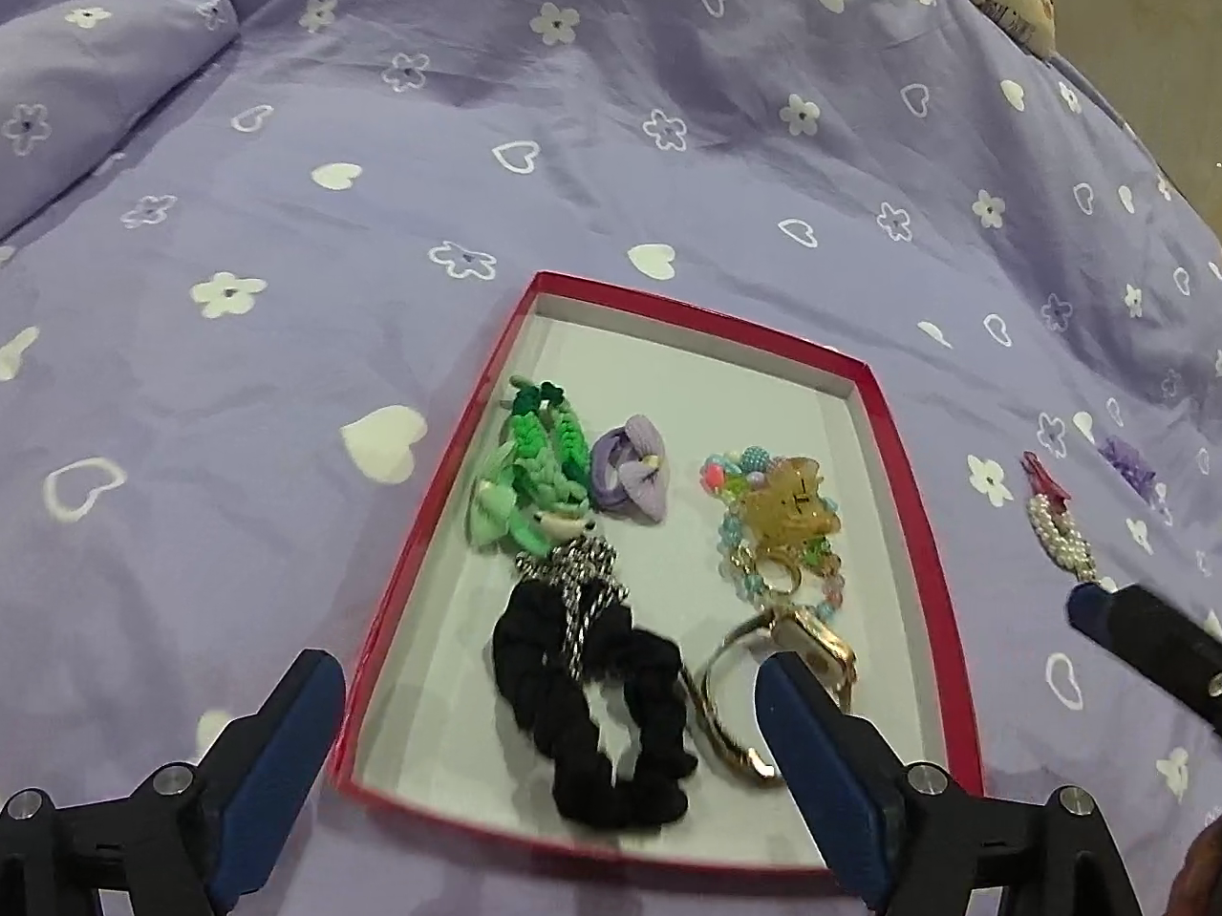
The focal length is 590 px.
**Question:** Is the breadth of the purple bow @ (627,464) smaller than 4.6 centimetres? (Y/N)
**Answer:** Y

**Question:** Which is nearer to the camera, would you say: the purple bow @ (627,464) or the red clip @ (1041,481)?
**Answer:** Should be the purple bow.

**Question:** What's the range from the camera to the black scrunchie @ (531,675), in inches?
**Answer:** I'd say 6.8 inches.

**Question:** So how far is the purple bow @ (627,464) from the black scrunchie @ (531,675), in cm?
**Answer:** Straight line: 10.4 centimetres.

